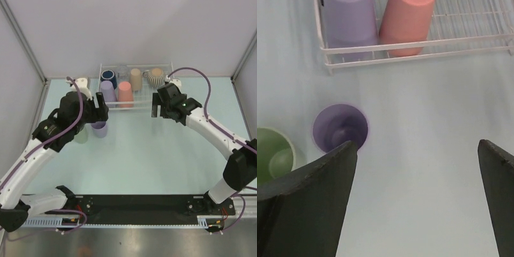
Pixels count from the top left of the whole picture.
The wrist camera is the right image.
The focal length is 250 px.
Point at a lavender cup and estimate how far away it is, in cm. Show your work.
Position in the image: (348, 10)
Edges: (323, 8), (373, 2)
Span in the image = √((373 - 323)² + (8 - 2)²) = 50 px
True span ≈ 6.8 cm
Distance from the camera = focal length · true span / span in the image = 250 · 6.8 / 50 = 34.0 cm
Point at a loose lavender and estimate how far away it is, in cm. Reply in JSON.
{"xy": [340, 128], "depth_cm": 43.6}
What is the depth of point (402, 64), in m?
0.493
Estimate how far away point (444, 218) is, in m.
0.442
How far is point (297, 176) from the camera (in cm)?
9.1
